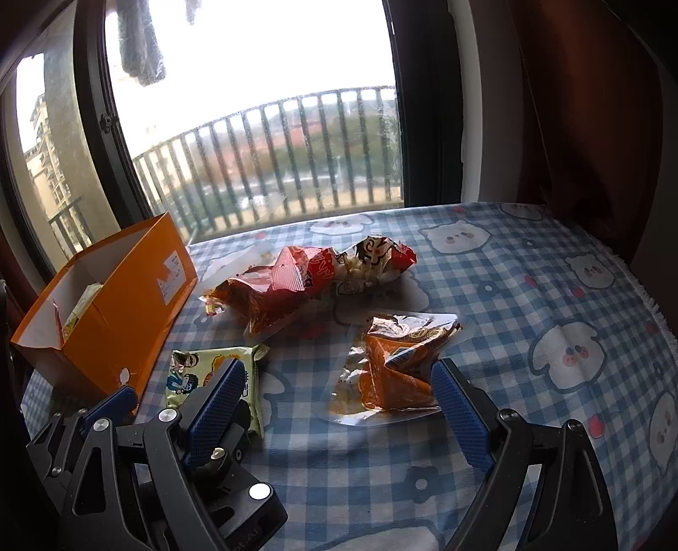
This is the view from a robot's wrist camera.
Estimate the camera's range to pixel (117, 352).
0.182 m, roughly.
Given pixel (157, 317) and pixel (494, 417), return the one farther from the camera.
Pixel (157, 317) is farther.
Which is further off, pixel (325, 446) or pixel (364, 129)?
My answer is pixel (364, 129).
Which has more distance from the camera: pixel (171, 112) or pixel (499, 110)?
pixel (171, 112)
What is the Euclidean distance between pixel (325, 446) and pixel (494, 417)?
It's about 0.136 m.
